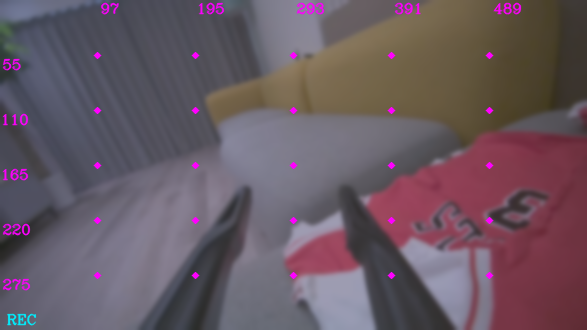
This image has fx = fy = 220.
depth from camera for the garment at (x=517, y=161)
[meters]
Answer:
0.30 metres
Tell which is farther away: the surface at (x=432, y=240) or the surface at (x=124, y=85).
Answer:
the surface at (x=124, y=85)
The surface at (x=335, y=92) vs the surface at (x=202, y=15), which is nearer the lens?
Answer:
the surface at (x=335, y=92)
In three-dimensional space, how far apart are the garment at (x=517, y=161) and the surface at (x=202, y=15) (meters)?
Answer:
3.66 metres
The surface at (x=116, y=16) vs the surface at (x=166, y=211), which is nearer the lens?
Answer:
the surface at (x=166, y=211)
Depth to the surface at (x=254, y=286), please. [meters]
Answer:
0.25 metres
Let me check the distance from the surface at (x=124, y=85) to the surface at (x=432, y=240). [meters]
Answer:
3.68 metres
